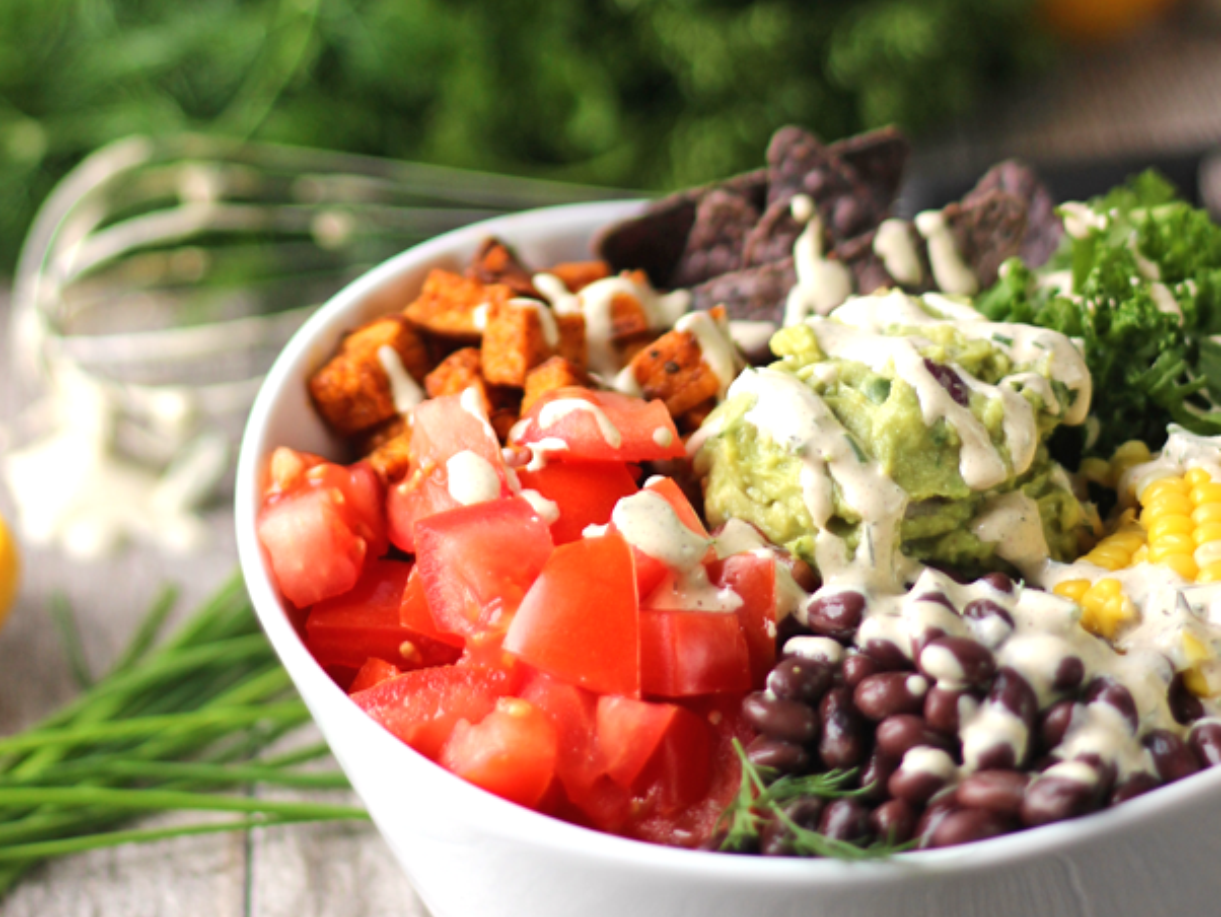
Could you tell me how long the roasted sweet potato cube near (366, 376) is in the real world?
approximately 2.3 centimetres

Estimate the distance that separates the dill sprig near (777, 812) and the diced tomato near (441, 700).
approximately 6.2 centimetres

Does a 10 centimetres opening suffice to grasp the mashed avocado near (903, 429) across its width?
yes

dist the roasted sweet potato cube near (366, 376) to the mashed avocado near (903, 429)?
approximately 10.3 centimetres

